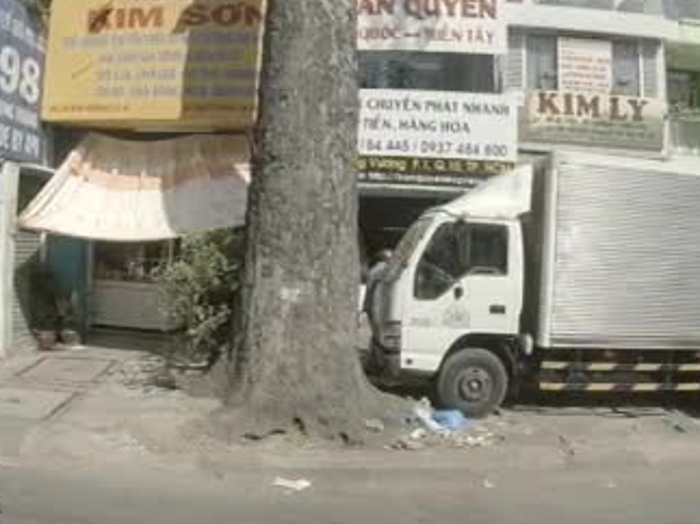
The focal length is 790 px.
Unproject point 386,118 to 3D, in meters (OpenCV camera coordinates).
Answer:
(0.59, -2.38, 13.09)

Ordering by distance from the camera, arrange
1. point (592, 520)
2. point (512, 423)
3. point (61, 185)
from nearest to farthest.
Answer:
1. point (592, 520)
2. point (512, 423)
3. point (61, 185)

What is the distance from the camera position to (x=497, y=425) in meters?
7.87

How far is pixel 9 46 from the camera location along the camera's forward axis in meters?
10.8

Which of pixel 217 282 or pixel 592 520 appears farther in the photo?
pixel 217 282

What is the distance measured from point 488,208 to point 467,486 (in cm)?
337

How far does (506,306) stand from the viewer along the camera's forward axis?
27.7ft

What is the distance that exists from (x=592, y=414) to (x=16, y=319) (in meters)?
7.81

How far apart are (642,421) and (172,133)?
746 centimetres

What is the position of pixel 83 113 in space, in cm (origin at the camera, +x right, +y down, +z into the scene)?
(-396, -220, 1139)

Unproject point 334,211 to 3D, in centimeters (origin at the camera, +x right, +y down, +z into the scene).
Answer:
(-15, -46, 718)

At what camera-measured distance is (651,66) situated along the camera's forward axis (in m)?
19.0

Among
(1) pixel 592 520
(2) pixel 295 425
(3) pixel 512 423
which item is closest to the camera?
(1) pixel 592 520

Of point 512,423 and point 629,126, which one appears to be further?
point 629,126

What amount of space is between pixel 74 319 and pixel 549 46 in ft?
41.1

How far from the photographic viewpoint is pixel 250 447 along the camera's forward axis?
651 cm

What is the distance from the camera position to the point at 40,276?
454 inches

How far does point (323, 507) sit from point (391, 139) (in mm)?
8611

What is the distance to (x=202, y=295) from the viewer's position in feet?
28.9

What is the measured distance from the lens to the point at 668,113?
55.2ft

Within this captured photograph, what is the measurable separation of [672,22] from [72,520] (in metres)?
19.0

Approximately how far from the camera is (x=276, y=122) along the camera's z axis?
23.6 ft

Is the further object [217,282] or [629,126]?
[629,126]
